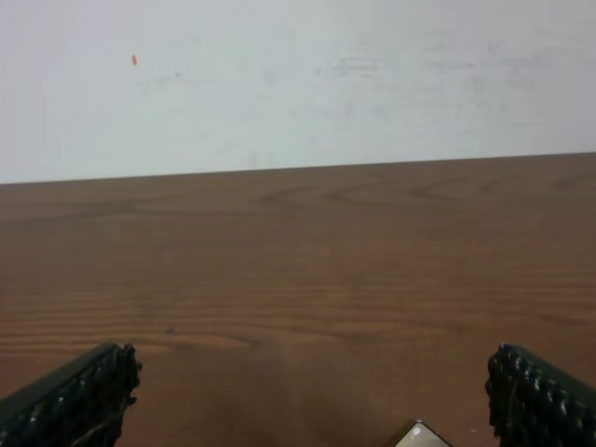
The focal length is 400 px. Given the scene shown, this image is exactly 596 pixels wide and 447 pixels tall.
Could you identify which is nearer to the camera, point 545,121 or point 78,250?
point 78,250

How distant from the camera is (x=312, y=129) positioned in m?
0.590

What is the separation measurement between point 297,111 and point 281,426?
0.429 m

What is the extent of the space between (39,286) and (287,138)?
0.360 meters

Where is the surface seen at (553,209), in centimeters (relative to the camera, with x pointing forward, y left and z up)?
(47.5, -31.0, 1.7)

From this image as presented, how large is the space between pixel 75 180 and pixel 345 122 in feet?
1.372

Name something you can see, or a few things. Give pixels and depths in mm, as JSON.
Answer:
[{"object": "pale wall", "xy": [309, 75], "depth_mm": 550}]

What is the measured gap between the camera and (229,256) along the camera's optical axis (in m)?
0.428

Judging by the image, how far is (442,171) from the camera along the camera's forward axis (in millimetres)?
584

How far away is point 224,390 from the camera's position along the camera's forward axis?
0.937 ft

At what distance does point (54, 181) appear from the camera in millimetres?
624

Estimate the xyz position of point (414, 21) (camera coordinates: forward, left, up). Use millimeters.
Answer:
(518, -152, 263)

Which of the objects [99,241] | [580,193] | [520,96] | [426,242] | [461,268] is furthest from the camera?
[520,96]

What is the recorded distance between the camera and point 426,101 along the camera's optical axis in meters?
0.572

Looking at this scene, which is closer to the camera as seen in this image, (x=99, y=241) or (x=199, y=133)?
(x=99, y=241)

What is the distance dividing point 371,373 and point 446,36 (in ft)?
1.489

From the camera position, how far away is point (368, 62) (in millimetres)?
543

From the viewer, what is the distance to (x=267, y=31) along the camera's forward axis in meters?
0.521
